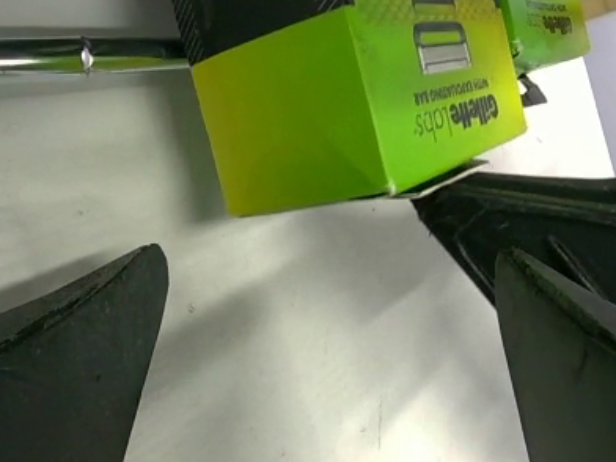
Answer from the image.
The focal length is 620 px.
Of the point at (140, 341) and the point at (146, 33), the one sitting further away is the point at (146, 33).
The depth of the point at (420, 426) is 272mm.
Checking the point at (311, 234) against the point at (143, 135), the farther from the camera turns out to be the point at (311, 234).
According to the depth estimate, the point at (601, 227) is 166mm from the camera.
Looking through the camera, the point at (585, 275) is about 170mm away.
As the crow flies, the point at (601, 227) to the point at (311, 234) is 107mm.
